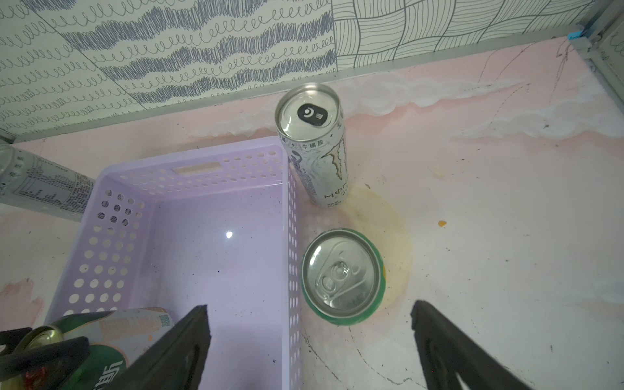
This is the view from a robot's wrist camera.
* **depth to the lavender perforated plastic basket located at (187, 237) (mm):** 316
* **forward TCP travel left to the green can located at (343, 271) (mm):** 51
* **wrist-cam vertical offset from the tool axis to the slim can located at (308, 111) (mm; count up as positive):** 63
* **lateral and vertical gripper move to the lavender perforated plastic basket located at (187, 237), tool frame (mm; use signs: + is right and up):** -178, -110
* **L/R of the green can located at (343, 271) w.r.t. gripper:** right
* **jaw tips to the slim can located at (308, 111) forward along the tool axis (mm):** 118
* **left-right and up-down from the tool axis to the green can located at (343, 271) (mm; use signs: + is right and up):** 23, -28
